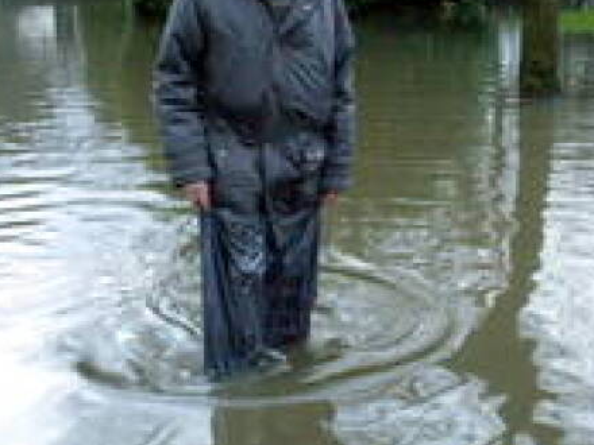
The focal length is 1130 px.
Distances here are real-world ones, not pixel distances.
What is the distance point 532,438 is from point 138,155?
6307 millimetres

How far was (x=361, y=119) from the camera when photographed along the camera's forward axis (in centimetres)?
1138

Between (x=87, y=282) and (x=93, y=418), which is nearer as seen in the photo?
(x=93, y=418)

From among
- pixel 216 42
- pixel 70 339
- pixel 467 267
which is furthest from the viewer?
pixel 467 267

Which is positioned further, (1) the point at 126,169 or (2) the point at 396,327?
(1) the point at 126,169

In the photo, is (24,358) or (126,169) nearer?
(24,358)

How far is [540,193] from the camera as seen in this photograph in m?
8.06

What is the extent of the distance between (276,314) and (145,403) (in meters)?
0.72

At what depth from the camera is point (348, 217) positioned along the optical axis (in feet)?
24.4

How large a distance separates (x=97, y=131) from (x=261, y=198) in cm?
711

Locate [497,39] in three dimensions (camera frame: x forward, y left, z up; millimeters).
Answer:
(19530, -3377, 3105)

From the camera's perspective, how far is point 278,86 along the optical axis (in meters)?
4.44

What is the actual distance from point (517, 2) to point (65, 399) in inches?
977

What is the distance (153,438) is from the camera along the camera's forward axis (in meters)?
4.27

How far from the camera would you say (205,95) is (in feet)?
14.7

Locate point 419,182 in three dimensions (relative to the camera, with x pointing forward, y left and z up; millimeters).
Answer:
(8452, -895, 294)

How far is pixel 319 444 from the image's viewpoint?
4220 millimetres

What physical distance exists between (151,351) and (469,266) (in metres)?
2.05

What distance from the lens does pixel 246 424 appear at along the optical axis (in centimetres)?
438

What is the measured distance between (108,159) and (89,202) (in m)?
1.73

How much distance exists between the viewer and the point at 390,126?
10.9 meters

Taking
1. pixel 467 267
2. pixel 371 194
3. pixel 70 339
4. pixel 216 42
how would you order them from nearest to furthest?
pixel 216 42
pixel 70 339
pixel 467 267
pixel 371 194

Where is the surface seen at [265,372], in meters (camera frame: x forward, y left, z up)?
(4.80, 0.14, -0.64)
